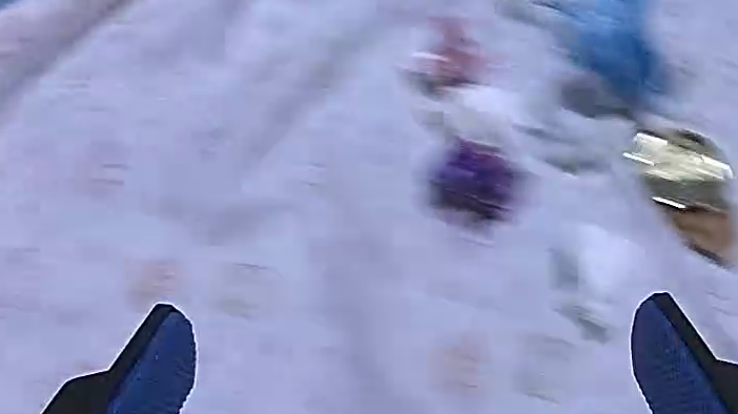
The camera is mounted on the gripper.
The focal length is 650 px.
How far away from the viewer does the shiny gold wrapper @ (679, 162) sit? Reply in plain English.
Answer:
The estimated depth of the shiny gold wrapper @ (679, 162) from the camera is 35.1cm.
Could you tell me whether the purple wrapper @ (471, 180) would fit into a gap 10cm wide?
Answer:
yes
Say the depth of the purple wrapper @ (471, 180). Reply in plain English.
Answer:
Looking through the camera, the purple wrapper @ (471, 180) is about 32.0cm away.
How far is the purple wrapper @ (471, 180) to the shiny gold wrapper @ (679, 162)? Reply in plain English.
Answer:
A string stretched from the purple wrapper @ (471, 180) to the shiny gold wrapper @ (679, 162) would measure 13.0cm.
